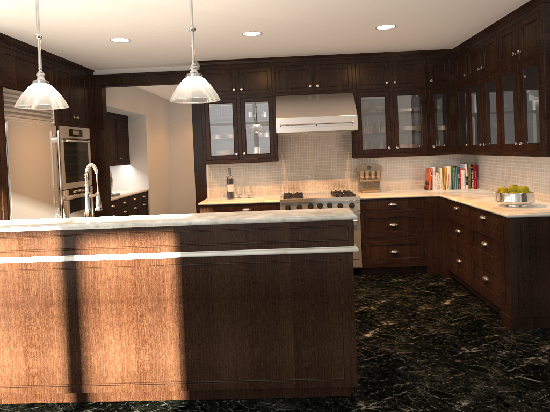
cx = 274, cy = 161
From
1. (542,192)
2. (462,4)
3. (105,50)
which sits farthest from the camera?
(105,50)

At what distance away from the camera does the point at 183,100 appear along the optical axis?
10.2 feet

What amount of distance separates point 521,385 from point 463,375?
324 millimetres

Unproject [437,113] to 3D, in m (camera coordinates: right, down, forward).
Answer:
(1.94, -0.56, 5.65)

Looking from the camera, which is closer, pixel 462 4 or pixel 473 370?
pixel 473 370

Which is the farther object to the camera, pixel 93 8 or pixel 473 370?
pixel 93 8

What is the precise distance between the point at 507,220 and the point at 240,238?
7.30 ft

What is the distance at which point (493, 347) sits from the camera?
11.1ft

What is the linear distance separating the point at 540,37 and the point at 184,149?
713 cm

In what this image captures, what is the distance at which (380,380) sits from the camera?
298 centimetres

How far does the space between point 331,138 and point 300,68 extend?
0.97m

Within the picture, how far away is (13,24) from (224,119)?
8.17 feet

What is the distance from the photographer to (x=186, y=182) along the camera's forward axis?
31.6ft

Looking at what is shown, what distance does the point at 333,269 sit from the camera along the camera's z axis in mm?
2722

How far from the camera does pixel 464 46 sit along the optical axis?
17.3ft

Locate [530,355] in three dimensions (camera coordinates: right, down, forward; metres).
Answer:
(1.75, 1.33, 3.24)

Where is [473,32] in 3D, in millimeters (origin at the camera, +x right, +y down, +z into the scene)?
(2025, -1310, 4838)

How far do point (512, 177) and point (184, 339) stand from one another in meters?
3.77

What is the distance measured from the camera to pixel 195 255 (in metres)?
2.72

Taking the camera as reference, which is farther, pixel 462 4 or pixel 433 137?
pixel 433 137

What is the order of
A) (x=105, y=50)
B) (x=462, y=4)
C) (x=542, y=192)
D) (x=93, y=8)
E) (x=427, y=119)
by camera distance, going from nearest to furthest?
1. (x=93, y=8)
2. (x=462, y=4)
3. (x=542, y=192)
4. (x=105, y=50)
5. (x=427, y=119)

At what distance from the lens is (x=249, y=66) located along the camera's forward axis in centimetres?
571

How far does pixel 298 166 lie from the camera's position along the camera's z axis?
601 centimetres
